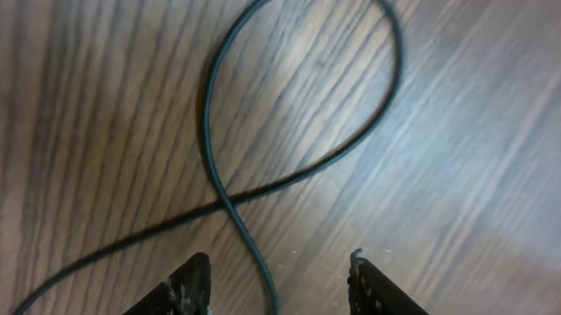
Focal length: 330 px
Measured from the camera, the spot at pixel (x=9, y=39) is 140 mm away.
A straight line from the spot at pixel (x=549, y=161) to the spot at pixel (x=144, y=174) would be 273 mm long.
In this image, the depth of the table located at (x=486, y=124) is roughly 206 mm.
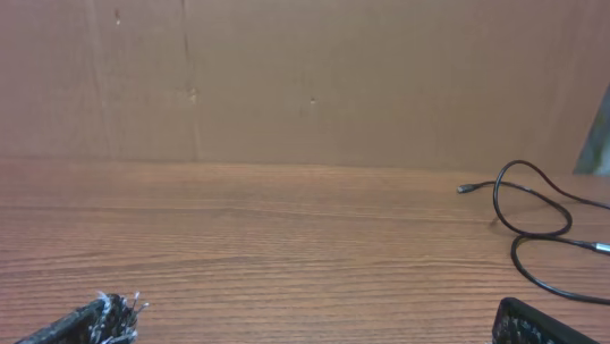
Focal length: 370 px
Measured from the camera, the spot at pixel (x=183, y=103) is 607 mm away.
A straight line from the spot at pixel (x=352, y=143) to the spot at pixel (x=183, y=103) would be 287 mm long.
In this image, the depth of the spot at pixel (x=247, y=23) is roughly 556 mm.
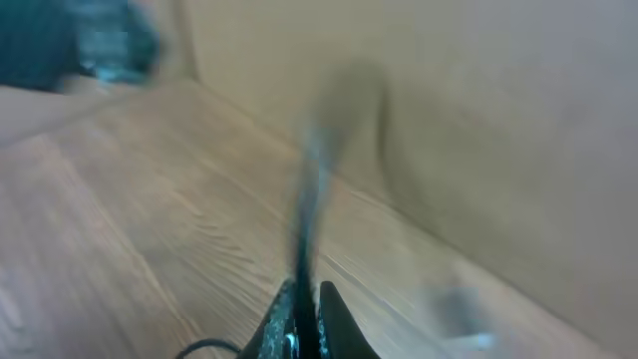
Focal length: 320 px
Measured from the camera, the spot at pixel (x=550, y=38) is 324 mm away.
A straight line from the spot at pixel (x=142, y=122) to the spot at pixel (x=617, y=235) would be 901 mm long.
In this image, the depth of the spot at pixel (x=352, y=240) is roughly 563 mm.
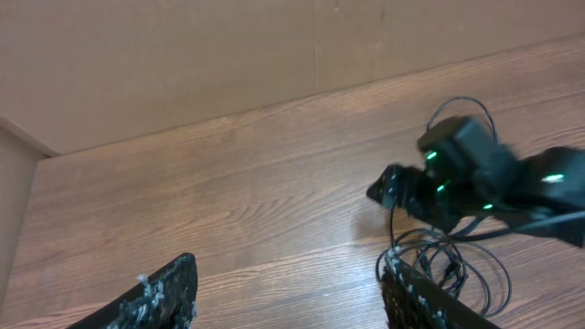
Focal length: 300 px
Measured from the camera, the plain wall located at (x=228, y=46) is 589 mm away.
A straight line from the spot at pixel (x=373, y=227) to the plain wall located at (x=228, y=46) would be 459 mm long.
In this image, the depth of the spot at pixel (x=318, y=277) is roughly 552 mm.
